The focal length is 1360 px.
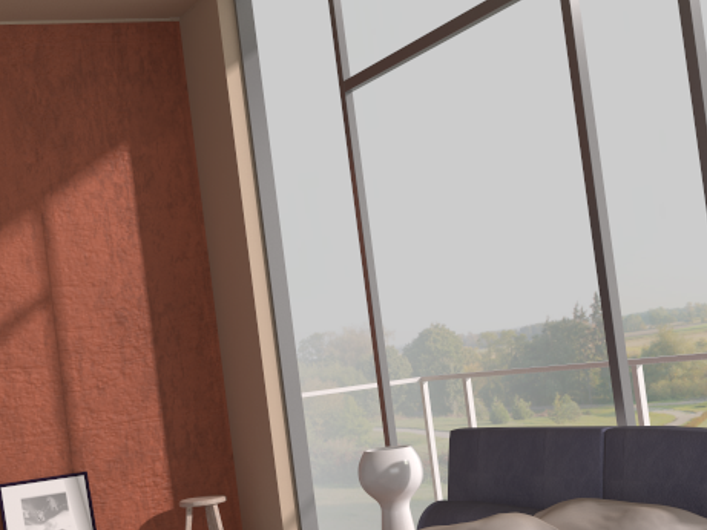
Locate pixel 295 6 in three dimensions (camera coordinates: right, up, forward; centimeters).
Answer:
(-105, 461, 2447)

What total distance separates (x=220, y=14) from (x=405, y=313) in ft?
56.4

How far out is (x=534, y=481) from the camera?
3971mm

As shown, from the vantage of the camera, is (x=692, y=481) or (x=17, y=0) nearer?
(x=692, y=481)

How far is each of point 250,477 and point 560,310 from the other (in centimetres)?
1668

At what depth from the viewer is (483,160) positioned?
23.6 meters

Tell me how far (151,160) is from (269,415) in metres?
1.54

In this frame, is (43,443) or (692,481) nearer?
(692,481)

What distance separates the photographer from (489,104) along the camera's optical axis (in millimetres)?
23574

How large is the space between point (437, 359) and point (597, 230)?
63.6ft

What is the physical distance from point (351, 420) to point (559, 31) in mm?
7548

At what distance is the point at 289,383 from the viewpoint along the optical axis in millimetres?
6709

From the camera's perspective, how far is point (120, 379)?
696cm

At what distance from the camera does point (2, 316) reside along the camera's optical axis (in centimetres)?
674

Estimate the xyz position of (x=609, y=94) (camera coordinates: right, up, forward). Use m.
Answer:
(4.25, 2.84, 23.11)

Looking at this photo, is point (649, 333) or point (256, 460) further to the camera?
point (649, 333)

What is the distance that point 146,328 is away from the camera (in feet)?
23.1

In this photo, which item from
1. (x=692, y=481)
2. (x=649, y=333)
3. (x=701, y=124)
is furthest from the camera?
(x=649, y=333)

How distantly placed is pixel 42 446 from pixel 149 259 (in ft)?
3.69

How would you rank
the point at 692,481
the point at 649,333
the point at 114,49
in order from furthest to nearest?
the point at 649,333 > the point at 114,49 > the point at 692,481

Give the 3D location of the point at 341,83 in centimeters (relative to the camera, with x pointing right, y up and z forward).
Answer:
(-6, 79, 596)

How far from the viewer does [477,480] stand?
4254 millimetres

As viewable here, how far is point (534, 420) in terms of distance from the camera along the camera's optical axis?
23.2 meters
